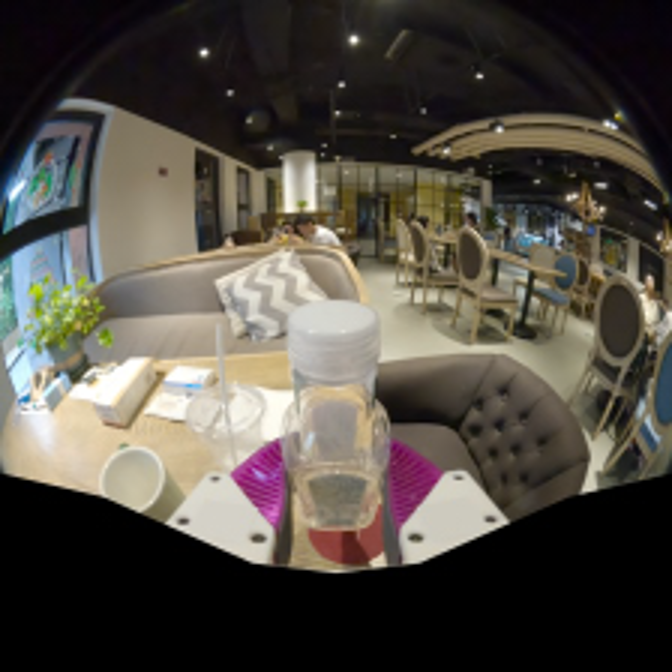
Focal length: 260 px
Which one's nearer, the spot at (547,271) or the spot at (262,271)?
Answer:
The spot at (262,271).
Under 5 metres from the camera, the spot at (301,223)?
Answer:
Yes.
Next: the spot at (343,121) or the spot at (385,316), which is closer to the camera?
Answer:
The spot at (385,316).
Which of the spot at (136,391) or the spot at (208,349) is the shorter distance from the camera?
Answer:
The spot at (136,391).
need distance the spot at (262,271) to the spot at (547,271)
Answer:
2.33 metres.
